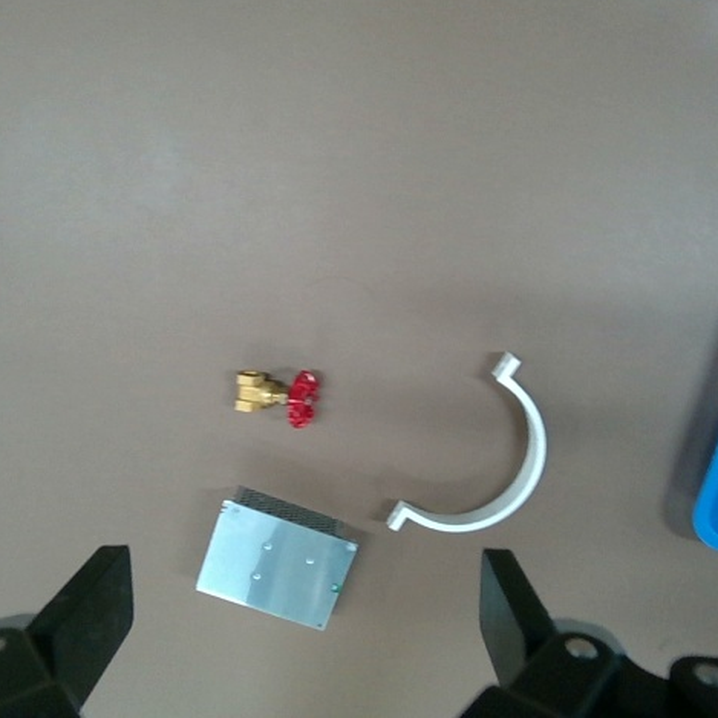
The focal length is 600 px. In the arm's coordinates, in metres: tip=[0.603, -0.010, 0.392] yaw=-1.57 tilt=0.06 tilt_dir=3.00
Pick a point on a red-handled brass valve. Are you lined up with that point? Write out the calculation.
Red-handled brass valve: at (279, 395)
Going straight down, the gripper lands at: (336, 360)
Gap right in the image ≈ -0.051 m
Gap up in the image ≈ -0.028 m
Image right, in the arm's axes = (cos(yaw), sin(yaw)) = (cos(-1.57), sin(-1.57)) = (0.001, -1.000)
Image up, in the arm's axes = (-sin(yaw), cos(yaw)) = (1.000, 0.001)
Move = gap right × image right + gap up × image up = -0.051 × (0.001, -1.000) + (-0.028) × (1.000, 0.001) = (-0.028, 0.051) m
Goal = tip + move = (0.603, -0.010) + (-0.028, 0.051) = (0.575, 0.041) m
Distance to move = √((-0.028)² + 0.051²) = 0.058 m
Lined up (within 0.02 m)? 0.058 ≥ 0.02, so no
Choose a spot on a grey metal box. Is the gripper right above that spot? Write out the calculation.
Grey metal box: at (276, 561)
Going straight down, the gripper lands at: (336, 360)
Gap right in the image ≈ -0.058 m
Gap up in the image ≈ -0.184 m
Image right, in the arm's axes = (cos(yaw), sin(yaw)) = (cos(-1.57), sin(-1.57)) = (0.001, -1.000)
Image up, in the arm's axes = (-sin(yaw), cos(yaw)) = (1.000, 0.001)
Move = gap right × image right + gap up × image up = -0.058 × (0.001, -1.000) + (-0.184) × (1.000, 0.001) = (-0.184, 0.058) m
Goal = tip + move = (0.603, -0.010) + (-0.184, 0.058) = (0.419, 0.048) m
Distance to move = √((-0.184)² + 0.058²) = 0.193 m
Lined up (within 0.02 m)? 0.193 ≥ 0.02, so no
